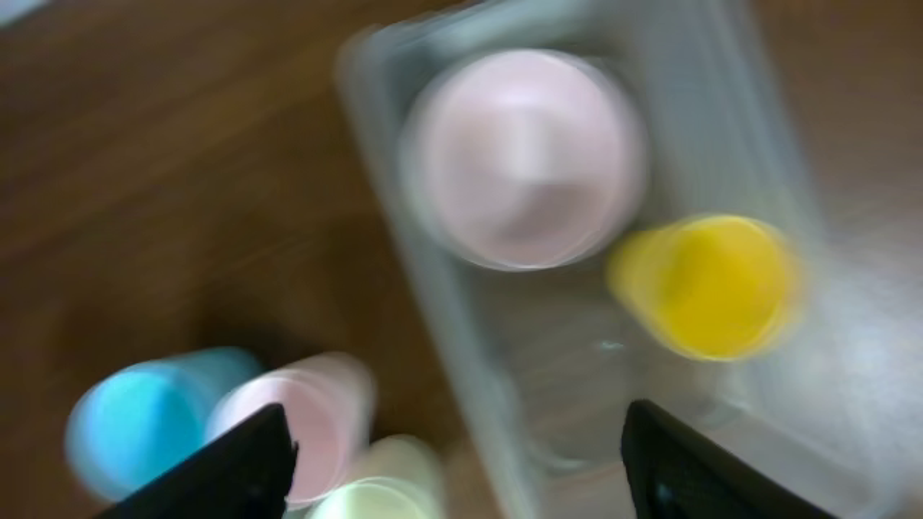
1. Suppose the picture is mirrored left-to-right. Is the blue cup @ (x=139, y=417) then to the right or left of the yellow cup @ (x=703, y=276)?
right
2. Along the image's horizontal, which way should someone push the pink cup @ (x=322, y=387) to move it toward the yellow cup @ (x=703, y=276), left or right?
right
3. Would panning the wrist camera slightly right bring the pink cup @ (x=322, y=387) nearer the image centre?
no
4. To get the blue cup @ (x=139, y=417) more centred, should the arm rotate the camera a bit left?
yes
